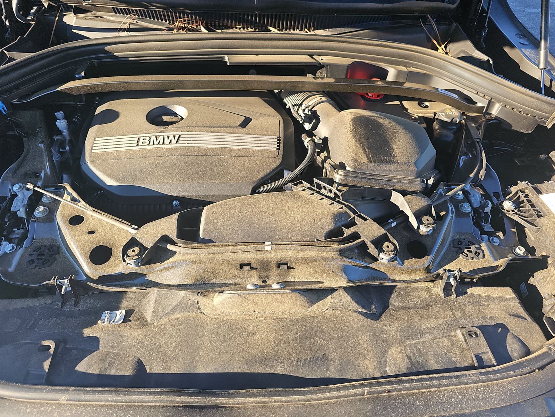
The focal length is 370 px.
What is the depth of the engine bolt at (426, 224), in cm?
69.4
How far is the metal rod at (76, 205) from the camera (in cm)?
76.7
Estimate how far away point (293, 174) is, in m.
0.815
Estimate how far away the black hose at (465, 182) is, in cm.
77.8
